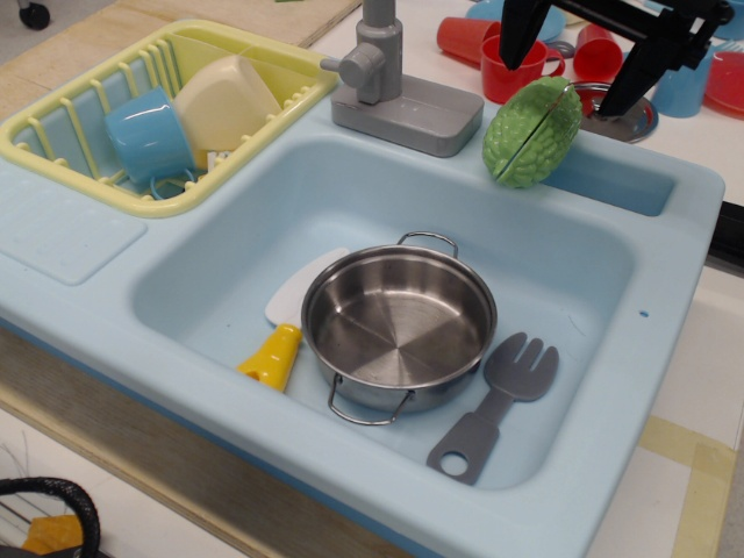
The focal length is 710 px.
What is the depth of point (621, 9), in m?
0.317
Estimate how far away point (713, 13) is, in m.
0.296
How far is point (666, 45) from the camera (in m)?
0.307
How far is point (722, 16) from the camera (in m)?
0.295
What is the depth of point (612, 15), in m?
0.317
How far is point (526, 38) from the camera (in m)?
0.342
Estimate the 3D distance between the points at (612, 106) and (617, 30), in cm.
3.7
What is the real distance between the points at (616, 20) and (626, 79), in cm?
2.7
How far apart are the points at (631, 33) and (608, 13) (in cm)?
1.4
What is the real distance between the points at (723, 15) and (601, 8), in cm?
5.0
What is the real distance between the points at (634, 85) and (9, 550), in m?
0.325
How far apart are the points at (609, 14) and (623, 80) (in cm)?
3.1
